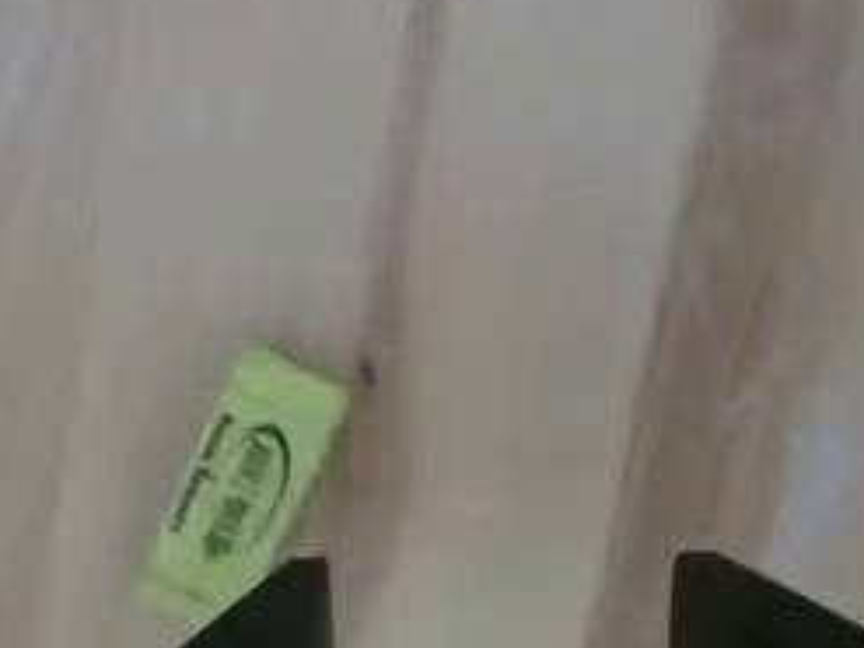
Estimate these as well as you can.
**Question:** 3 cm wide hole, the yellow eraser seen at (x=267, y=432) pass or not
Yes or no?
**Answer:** Yes.

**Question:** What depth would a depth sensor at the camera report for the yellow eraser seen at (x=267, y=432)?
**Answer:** 17.9 cm.

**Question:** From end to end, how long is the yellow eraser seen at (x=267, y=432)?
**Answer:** 4.5 cm.

